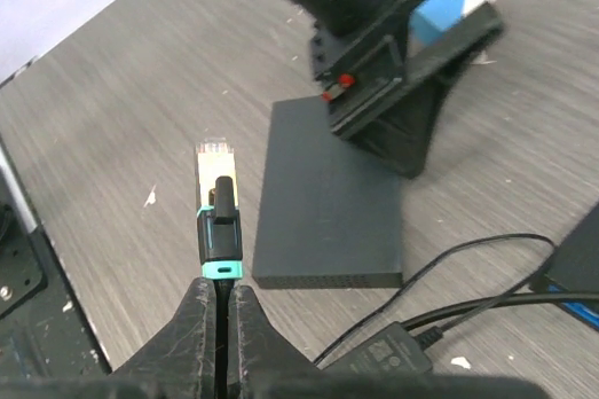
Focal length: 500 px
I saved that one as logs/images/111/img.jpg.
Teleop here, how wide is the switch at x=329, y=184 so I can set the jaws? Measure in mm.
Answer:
99
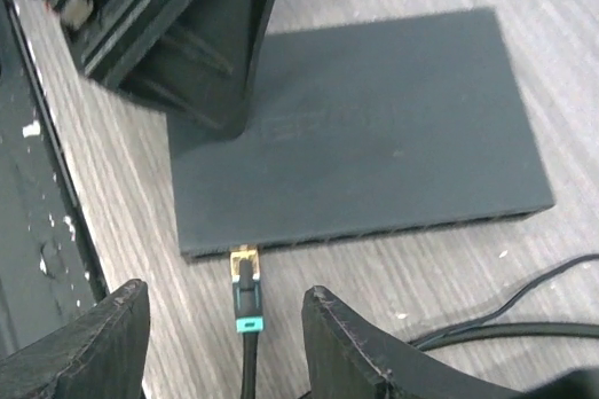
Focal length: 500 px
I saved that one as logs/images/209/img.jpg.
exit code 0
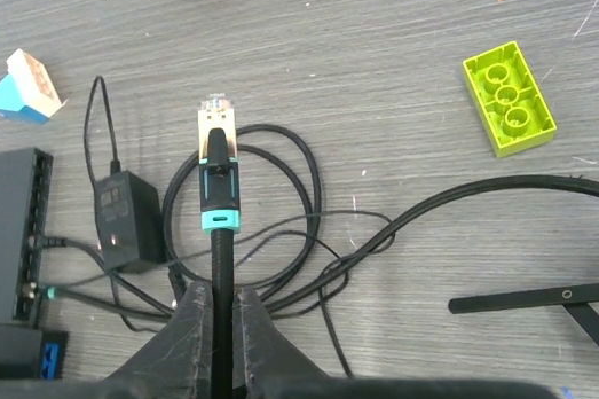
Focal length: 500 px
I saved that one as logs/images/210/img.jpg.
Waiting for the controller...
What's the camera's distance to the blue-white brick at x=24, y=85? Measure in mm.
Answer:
470
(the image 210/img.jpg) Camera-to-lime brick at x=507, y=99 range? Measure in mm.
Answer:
312
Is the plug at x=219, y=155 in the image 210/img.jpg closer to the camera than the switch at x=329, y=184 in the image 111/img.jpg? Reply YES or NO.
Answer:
YES
